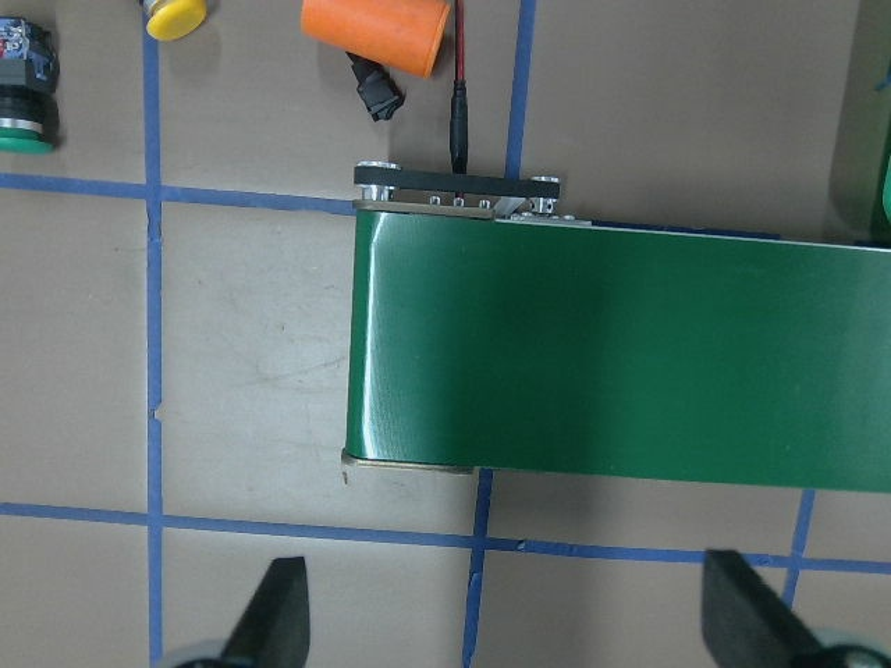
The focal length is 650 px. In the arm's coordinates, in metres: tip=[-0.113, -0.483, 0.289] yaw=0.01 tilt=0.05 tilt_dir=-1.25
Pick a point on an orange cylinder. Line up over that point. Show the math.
Orange cylinder: pixel (397, 34)
Spot straight below the gripper: (467, 373)
Error right in the image ≈ -0.036 m
Error up in the image ≈ 0.198 m
Image right, in the arm's axes = (cos(yaw), sin(yaw)) = (cos(0.01), sin(0.01)) = (1.000, 0.010)
Image up, in the arm's axes = (-sin(yaw), cos(yaw)) = (-0.010, 1.000)
Move = error right × image right + error up × image up = -0.036 × (1.000, 0.010) + 0.198 × (-0.010, 1.000) = (-0.038, 0.198) m
Target = tip + move = (-0.113, -0.483) + (-0.038, 0.198) = (-0.151, -0.285) m
Length of the move = √((-0.038)² + 0.198²) = 0.202 m
Lined up to begin with (within 0.02 m)? 0.202 ≥ 0.02, so no
